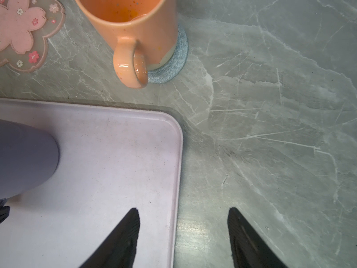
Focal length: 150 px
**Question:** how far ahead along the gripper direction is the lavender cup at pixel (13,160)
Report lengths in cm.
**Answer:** Around 6.3 cm

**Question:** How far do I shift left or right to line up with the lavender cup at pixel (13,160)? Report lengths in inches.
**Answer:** Left 6.7 in

